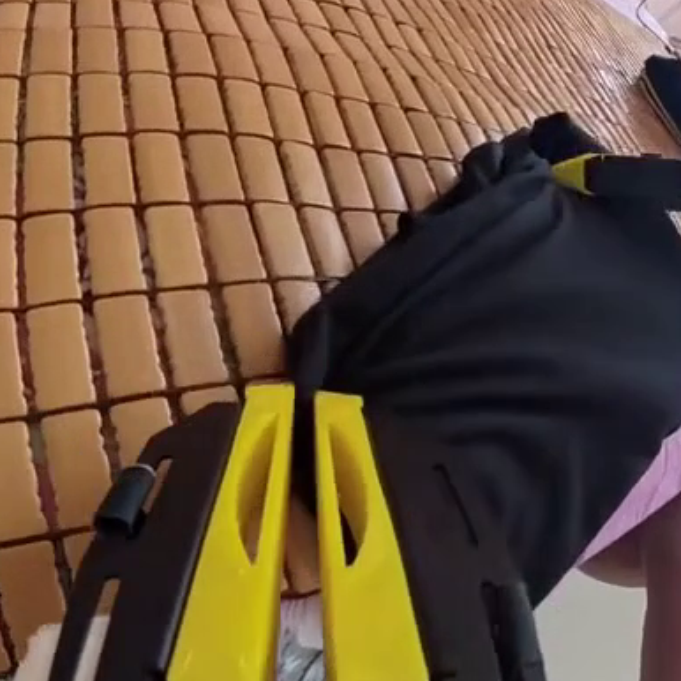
If I drew a straight line from point (554, 41) to point (133, 44), how long would it be? [cm] 46.8
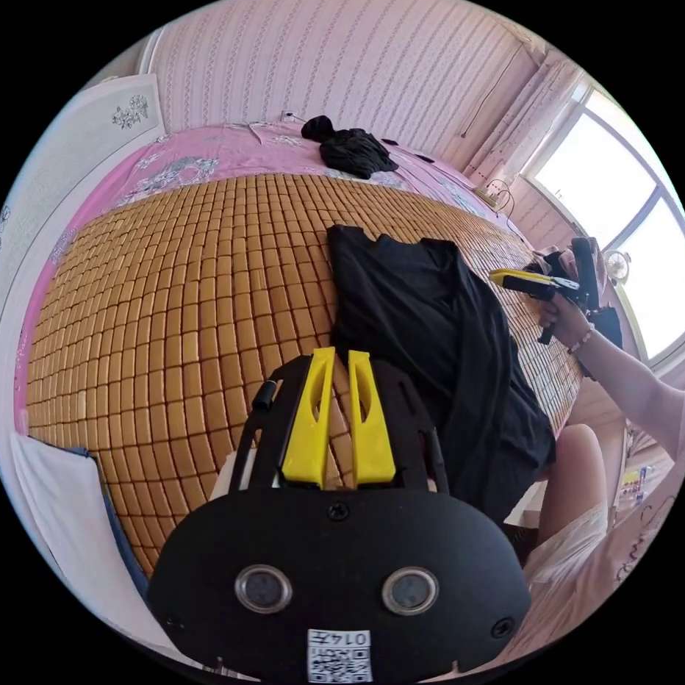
If I drew a straight line from point (441, 314) to point (495, 207), how long would it be? [cm] 123.4
